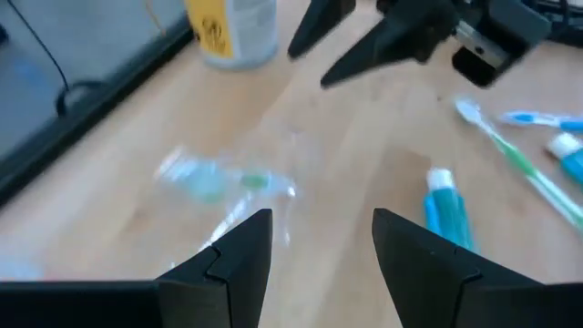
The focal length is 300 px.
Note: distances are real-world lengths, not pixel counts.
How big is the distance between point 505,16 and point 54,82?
6.608 feet

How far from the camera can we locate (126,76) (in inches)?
13.62

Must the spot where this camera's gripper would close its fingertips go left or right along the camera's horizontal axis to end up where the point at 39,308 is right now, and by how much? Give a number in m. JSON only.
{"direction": "left", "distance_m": 0.042}

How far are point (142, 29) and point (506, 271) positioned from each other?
220.4cm

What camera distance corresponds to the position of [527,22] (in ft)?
0.484

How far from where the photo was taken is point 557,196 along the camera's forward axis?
27.8cm

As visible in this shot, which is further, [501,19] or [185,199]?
[185,199]

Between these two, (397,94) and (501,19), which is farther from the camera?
(397,94)

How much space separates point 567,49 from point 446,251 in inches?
20.17

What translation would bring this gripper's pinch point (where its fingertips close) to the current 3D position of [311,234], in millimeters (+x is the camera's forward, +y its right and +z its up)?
(152, 6, -41)

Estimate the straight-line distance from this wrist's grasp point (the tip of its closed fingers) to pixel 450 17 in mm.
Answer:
137

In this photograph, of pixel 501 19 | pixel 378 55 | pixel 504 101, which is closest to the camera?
pixel 501 19

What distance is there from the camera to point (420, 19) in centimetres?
16.7

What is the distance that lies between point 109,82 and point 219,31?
14.1 cm

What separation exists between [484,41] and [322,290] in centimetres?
20.5

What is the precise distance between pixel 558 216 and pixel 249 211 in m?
0.287

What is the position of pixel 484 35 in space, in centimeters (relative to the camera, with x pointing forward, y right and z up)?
(17.0, 11.1, 7.7)

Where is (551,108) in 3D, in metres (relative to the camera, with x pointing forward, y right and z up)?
(0.345, 0.304, 0.069)

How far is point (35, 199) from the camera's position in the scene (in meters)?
0.277

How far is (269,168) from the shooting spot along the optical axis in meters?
0.299

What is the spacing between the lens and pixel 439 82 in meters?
0.369

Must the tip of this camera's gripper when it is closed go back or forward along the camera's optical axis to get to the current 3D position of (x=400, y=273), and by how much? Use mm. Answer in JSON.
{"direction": "back", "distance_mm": 25}

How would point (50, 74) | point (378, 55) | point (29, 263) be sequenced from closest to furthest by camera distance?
point (378, 55)
point (29, 263)
point (50, 74)

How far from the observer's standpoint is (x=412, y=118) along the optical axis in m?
0.336

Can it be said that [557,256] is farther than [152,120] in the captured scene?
No

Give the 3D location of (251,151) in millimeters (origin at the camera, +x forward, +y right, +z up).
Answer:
(310, -44, 16)

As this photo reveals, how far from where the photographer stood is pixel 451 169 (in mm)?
299
